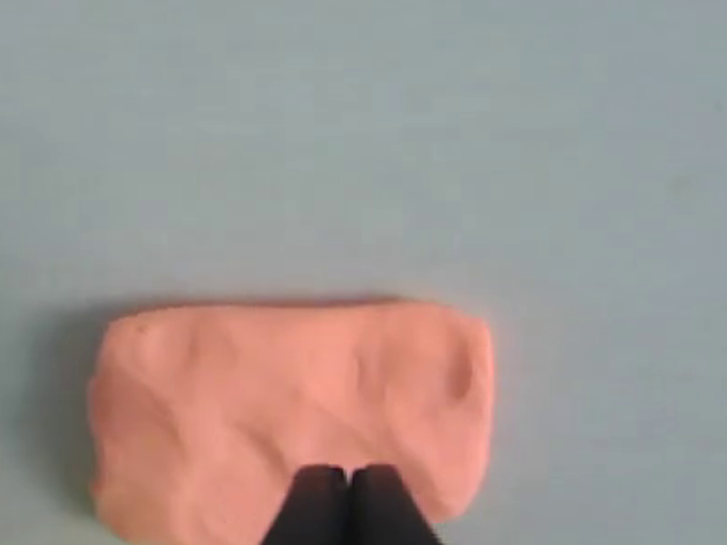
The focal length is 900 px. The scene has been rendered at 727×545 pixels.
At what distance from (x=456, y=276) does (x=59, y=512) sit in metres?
0.09

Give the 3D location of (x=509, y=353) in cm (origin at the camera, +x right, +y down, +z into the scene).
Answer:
(2.6, 1.4, 16.2)

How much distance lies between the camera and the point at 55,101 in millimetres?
151

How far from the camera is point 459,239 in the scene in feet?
0.51

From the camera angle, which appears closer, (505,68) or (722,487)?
(505,68)

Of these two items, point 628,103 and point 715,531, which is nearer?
point 628,103

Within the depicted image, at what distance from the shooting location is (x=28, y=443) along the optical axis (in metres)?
0.17

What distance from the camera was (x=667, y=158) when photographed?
0.15 m

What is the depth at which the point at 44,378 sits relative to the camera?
165 mm

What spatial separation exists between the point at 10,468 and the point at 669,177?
13.0 cm

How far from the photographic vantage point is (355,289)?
0.16 metres

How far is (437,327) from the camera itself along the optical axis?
15.2 centimetres

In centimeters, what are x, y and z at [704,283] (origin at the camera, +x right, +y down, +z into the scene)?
(5.9, 0.2, 15.8)

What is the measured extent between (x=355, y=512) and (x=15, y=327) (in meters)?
0.09

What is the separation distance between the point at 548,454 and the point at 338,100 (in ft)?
0.25

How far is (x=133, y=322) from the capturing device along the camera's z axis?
154 millimetres

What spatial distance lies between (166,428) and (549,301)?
71mm

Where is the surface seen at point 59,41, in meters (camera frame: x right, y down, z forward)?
(-0.050, -0.038, 0.149)

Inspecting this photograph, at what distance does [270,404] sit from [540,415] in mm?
49

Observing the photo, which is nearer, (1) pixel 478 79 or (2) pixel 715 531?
(1) pixel 478 79

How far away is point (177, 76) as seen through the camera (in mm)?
150
